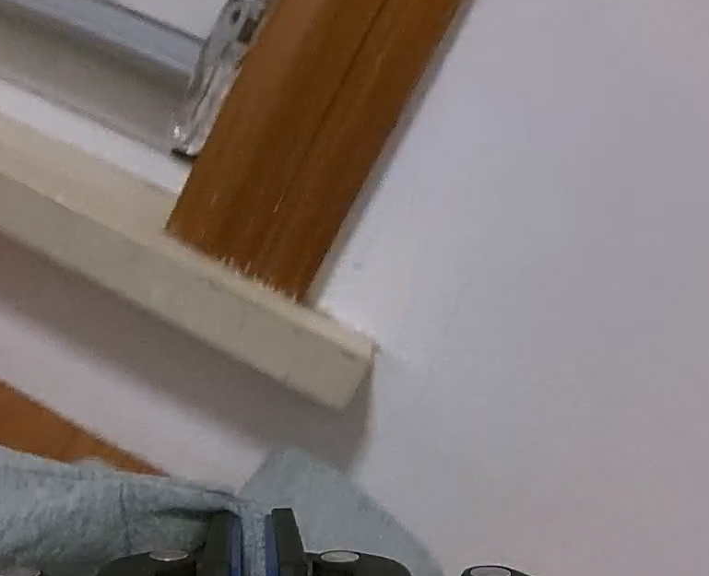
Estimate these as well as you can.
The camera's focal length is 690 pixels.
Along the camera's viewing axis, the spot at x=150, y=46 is 37.2 centimeters out.
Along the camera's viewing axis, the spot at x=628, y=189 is 31.5 centimeters out.
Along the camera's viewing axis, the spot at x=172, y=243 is 31.0 centimeters out.
